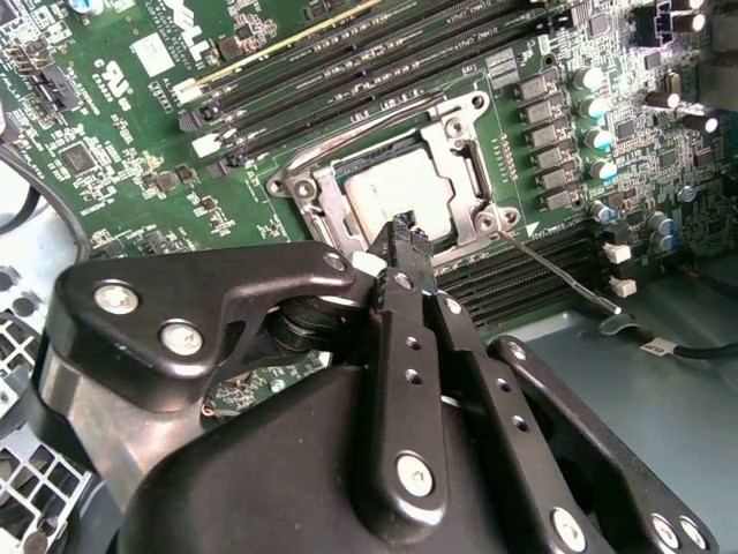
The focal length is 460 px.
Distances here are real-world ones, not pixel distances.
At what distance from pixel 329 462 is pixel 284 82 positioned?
158mm

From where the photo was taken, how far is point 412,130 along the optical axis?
0.191m

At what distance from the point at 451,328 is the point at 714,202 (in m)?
0.185

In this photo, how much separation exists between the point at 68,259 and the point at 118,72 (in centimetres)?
10.4

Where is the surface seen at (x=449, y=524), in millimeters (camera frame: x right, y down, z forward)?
(12, 37, 66)

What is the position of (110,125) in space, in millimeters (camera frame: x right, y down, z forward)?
(-109, -63, 191)

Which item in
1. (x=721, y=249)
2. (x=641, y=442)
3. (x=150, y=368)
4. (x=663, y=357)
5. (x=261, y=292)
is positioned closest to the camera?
(x=150, y=368)

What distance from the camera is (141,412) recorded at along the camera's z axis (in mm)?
69

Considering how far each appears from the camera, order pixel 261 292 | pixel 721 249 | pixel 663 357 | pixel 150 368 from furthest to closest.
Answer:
1. pixel 721 249
2. pixel 663 357
3. pixel 261 292
4. pixel 150 368

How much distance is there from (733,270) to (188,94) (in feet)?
0.853

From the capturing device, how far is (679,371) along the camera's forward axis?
19.1 centimetres

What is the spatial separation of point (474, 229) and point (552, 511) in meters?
0.156

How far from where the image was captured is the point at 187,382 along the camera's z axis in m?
0.069

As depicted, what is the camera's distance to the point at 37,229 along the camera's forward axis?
0.222 m

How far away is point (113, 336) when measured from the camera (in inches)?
2.61

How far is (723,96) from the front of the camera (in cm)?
18.2

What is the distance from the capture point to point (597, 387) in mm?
202

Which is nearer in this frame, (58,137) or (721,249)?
(58,137)

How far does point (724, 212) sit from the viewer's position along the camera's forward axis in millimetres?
220

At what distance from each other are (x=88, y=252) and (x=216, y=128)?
0.259ft

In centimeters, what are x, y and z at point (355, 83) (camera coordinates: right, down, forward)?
(-0.5, -7.8, 18.5)

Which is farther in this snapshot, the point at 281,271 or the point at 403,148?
the point at 403,148

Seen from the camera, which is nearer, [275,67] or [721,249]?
[275,67]
